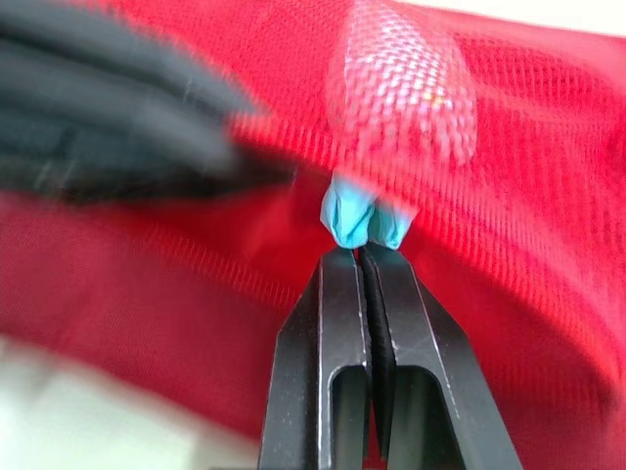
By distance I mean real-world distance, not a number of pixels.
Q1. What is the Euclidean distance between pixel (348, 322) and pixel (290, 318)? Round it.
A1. 1cm

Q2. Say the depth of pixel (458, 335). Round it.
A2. 6cm

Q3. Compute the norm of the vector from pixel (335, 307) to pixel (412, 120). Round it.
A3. 4cm

